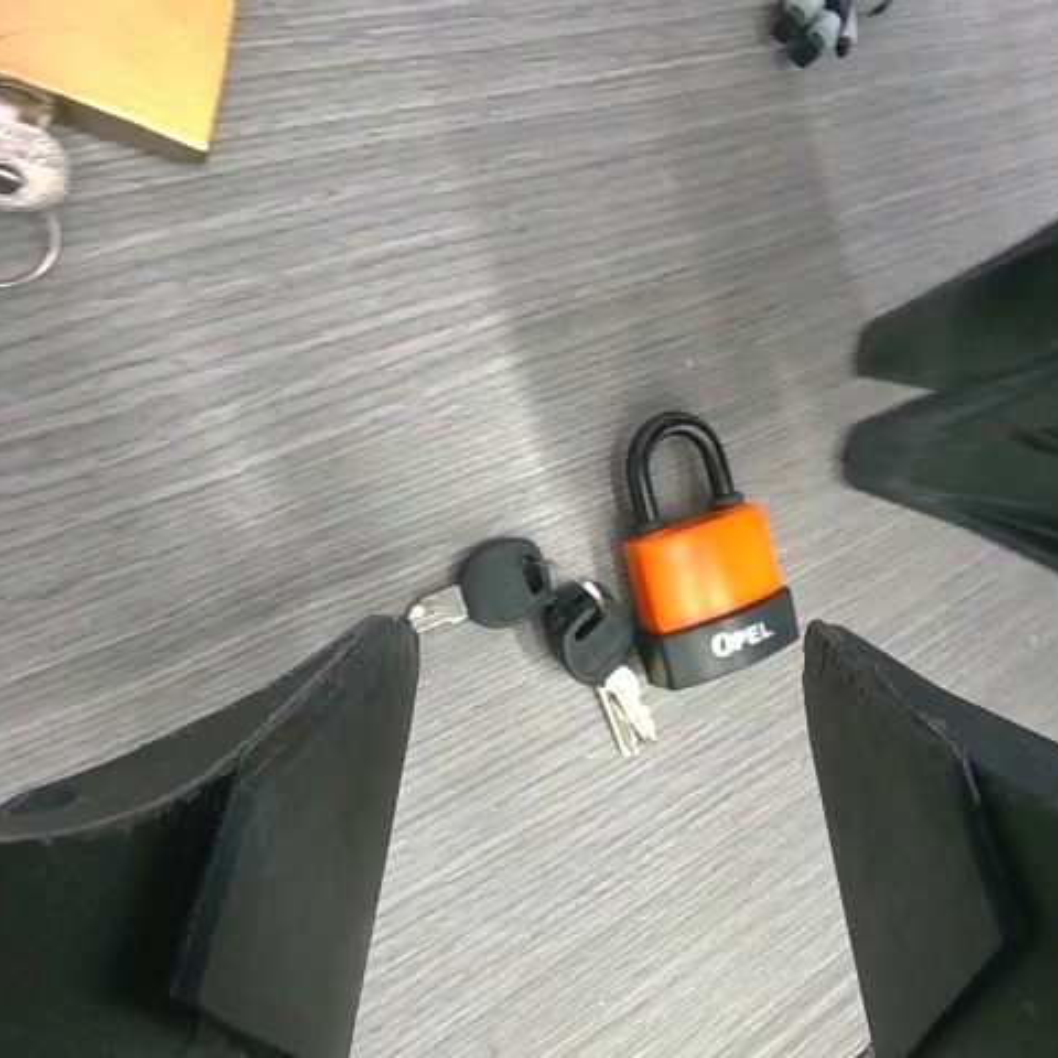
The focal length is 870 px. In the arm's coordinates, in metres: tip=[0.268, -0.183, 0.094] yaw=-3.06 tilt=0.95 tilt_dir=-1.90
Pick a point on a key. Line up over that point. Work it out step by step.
Key: pixel (503, 585)
Spot straight below the gripper: (462, 597)
Gap right in the picture ≈ 0.010 m
Gap up in the picture ≈ 0.003 m
Picture right, in the arm's axes = (cos(yaw), sin(yaw)) = (cos(-3.06), sin(-3.06)) = (-0.997, -0.082)
Picture up, in the arm's axes = (-sin(yaw), cos(yaw)) = (0.082, -0.997)
Move = gap right * picture right + gap up * picture up = 0.010 * (-0.997, -0.082) + 0.003 * (0.082, -0.997) = (-0.010, -0.004) m
Target = tip + move = (0.268, -0.183) + (-0.010, -0.004) = (0.258, -0.187) m
Length of the move = sqrt((-0.010)^2 + (-0.004)^2) = 0.011 m
Lined up before the move (within 0.02 m)? 0.011 < 0.02, so yes
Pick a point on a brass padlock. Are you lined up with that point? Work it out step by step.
Brass padlock: pixel (131, 71)
Spot straight below the gripper: (462, 597)
Gap right in the picture ≈ -0.072 m
Gap up in the picture ≈ 0.106 m
Picture right, in the arm's axes = (cos(yaw), sin(yaw)) = (cos(-3.06), sin(-3.06)) = (-0.997, -0.082)
Picture up, in the arm's axes = (-sin(yaw), cos(yaw)) = (0.082, -0.997)
Move = gap right * picture right + gap up * picture up = -0.072 * (-0.997, -0.082) + 0.106 * (0.082, -0.997) = (0.080, -0.100) m
Target = tip + move = (0.268, -0.183) + (0.080, -0.100) = (0.348, -0.283) m
Length of the move = sqrt(0.080^2 + (-0.100)^2) = 0.128 m
Lined up (within 0.02 m)? 0.128 >= 0.02, so no
